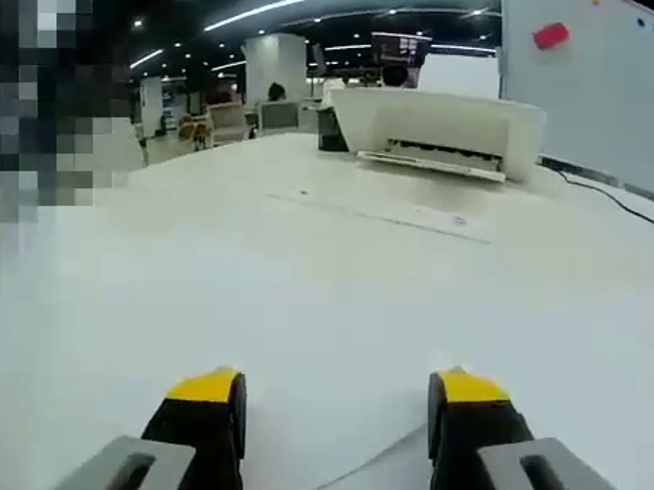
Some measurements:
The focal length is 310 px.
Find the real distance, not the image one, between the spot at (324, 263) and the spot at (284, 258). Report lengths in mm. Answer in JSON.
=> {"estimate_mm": 32}
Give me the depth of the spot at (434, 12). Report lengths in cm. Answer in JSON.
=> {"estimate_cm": 376.9}
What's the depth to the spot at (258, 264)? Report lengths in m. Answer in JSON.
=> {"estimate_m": 0.239}
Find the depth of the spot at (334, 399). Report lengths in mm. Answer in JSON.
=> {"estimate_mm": 127}
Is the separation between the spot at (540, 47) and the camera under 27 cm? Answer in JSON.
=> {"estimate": false}
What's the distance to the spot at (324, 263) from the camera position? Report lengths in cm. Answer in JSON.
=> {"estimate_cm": 23.9}
